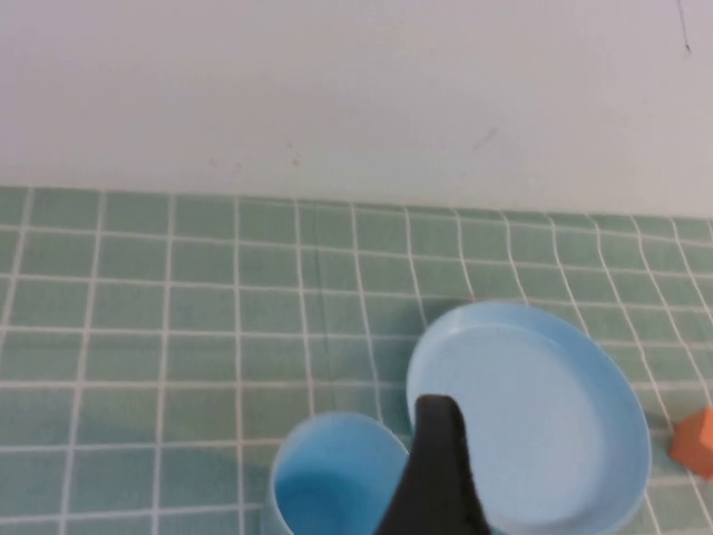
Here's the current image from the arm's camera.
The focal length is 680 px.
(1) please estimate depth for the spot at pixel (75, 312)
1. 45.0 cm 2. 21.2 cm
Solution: 1. 45.0 cm
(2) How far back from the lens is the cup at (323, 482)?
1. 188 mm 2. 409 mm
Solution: 2. 409 mm
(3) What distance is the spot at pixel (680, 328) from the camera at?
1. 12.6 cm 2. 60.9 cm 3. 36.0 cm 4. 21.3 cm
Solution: 2. 60.9 cm
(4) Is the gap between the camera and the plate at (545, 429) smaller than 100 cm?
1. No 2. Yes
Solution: 2. Yes
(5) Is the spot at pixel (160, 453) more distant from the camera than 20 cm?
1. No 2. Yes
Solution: 2. Yes
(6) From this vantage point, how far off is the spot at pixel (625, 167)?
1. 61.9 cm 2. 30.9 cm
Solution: 1. 61.9 cm
